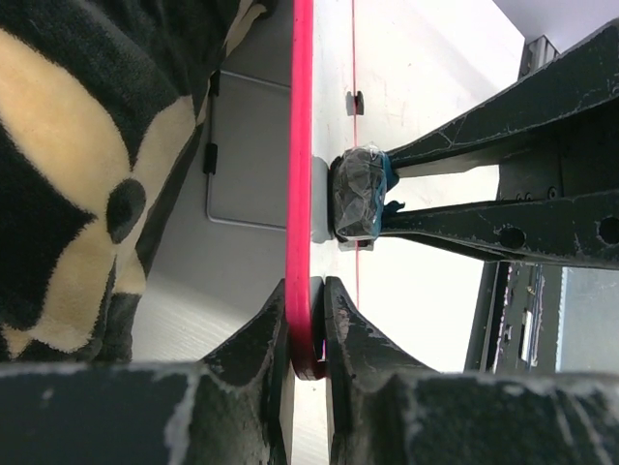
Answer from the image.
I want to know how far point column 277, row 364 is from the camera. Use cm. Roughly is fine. 8 centimetres
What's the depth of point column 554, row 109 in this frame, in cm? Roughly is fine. 12 centimetres
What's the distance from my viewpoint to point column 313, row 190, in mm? 122 millimetres
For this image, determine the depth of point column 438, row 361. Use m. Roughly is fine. 0.45 metres
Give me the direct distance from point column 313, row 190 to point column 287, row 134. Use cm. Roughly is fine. 31 centimetres
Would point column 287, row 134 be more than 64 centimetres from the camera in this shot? no
